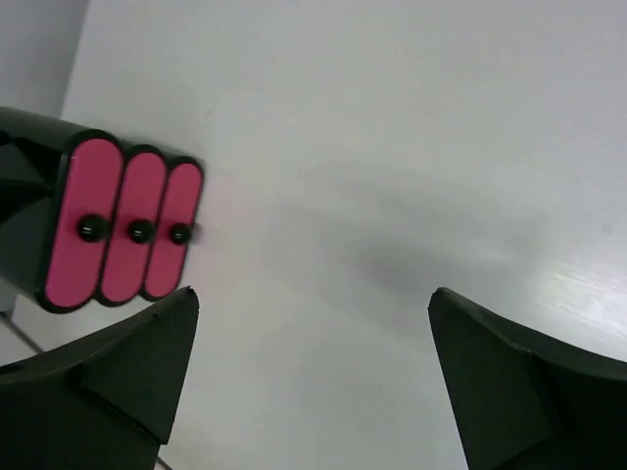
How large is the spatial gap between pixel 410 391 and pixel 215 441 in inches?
10.80

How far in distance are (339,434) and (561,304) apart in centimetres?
25.6

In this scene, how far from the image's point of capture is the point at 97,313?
60.5 centimetres

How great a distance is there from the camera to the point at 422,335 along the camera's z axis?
362 mm

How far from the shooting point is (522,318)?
33.8 cm

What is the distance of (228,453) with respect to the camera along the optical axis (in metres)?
0.48

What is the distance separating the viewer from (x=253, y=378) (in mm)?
466

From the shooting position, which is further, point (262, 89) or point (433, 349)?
point (262, 89)

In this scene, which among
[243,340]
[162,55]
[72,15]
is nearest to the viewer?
[243,340]

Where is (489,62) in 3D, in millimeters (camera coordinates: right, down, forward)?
(157, -165, 355)

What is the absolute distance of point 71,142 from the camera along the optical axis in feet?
1.20

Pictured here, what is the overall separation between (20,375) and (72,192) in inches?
13.86

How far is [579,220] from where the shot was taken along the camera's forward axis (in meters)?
0.32

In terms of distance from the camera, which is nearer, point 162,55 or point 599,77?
point 599,77

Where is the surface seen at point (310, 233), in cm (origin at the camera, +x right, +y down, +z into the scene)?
(-1.2, -0.7, 44.0)

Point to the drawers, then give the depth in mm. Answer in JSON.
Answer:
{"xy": [122, 230], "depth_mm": 419}

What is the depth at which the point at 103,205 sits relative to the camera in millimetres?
392

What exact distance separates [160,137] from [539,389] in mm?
590
